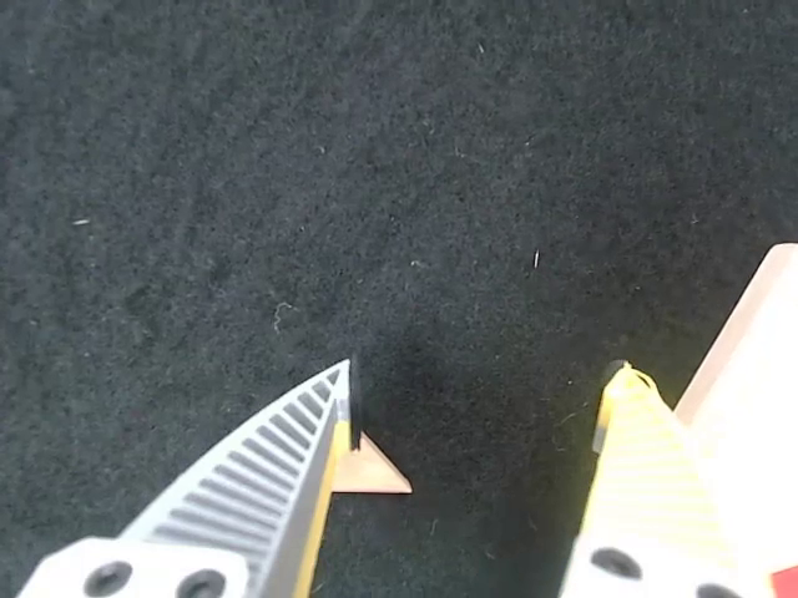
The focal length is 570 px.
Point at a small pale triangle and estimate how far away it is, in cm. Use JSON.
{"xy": [370, 471], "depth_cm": 14.5}
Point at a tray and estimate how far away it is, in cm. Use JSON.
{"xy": [761, 361], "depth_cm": 15.2}
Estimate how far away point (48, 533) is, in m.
0.139
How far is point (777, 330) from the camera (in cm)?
15.2
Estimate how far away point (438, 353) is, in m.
0.147
